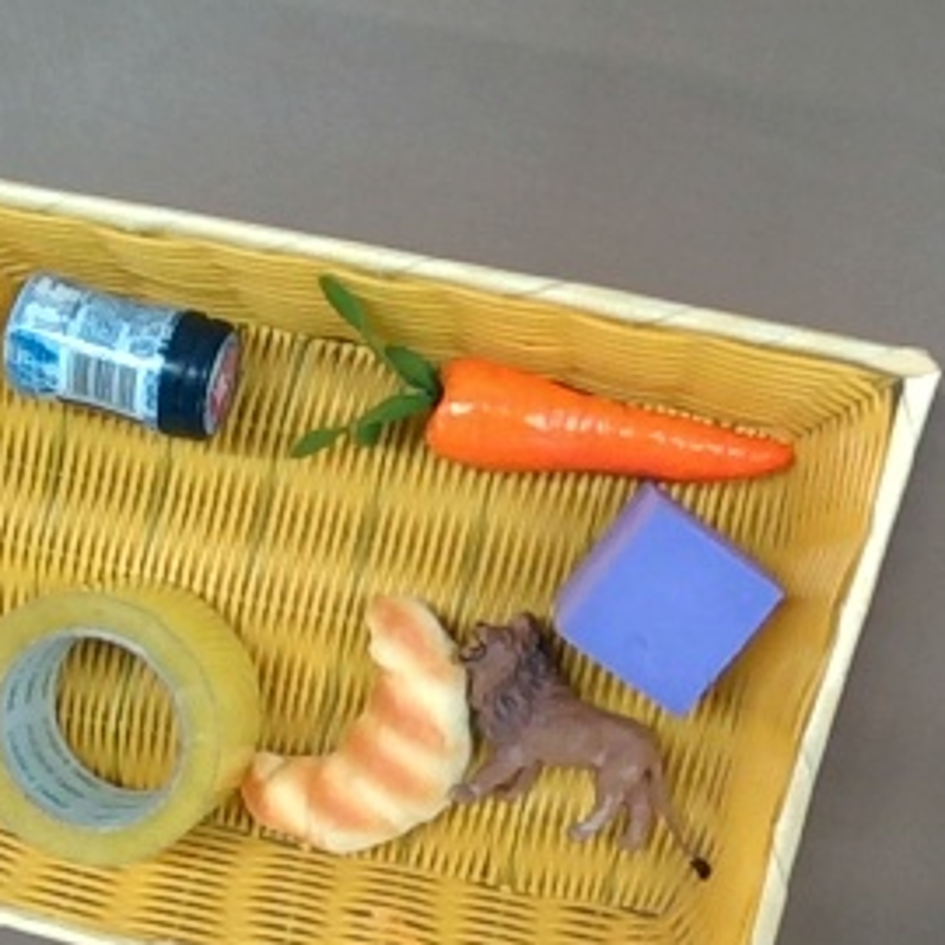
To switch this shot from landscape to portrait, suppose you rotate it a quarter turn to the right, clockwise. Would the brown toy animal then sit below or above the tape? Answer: Below
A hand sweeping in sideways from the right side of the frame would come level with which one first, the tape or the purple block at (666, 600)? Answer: The purple block
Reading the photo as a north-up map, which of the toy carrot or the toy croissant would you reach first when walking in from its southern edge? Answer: The toy croissant
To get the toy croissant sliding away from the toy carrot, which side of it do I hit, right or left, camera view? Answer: Right
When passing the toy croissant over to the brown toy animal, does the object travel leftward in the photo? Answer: No
